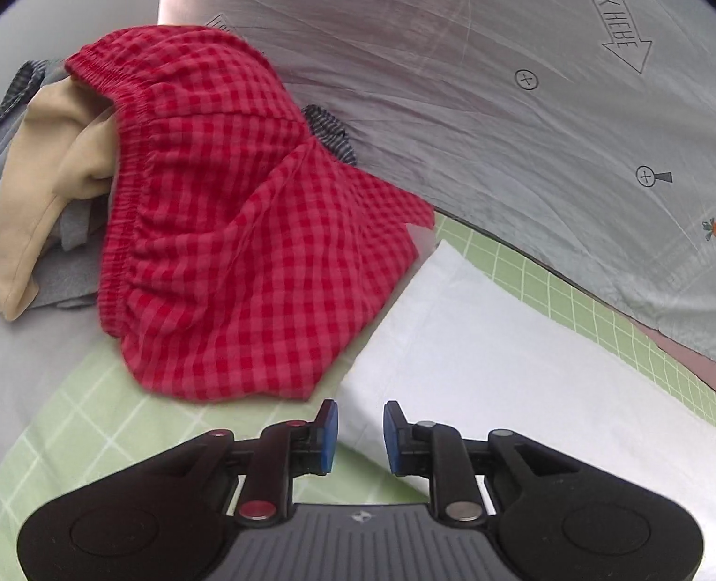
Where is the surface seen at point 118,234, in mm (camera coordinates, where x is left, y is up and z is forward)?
(151, 39, 184)

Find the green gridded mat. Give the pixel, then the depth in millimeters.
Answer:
(563, 295), 388 millimeters

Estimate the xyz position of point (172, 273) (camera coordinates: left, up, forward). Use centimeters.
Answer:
(10.7, 1.2, 18.4)

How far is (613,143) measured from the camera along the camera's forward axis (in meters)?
0.313

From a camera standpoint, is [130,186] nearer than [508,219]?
Yes

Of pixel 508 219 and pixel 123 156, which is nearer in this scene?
pixel 123 156

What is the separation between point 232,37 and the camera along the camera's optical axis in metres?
0.224

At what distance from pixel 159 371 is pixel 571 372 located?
32.6cm

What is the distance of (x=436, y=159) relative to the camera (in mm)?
430

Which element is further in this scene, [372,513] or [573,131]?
[573,131]

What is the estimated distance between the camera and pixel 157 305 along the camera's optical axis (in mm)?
187

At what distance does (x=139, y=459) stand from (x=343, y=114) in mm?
459

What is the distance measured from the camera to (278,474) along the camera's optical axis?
2.73 inches

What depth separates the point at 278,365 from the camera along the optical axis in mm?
206

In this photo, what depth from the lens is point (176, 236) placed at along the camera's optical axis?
18.6 centimetres

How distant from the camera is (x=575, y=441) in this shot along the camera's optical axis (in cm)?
21.5

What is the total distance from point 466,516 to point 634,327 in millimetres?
494

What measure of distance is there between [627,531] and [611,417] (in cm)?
27.8
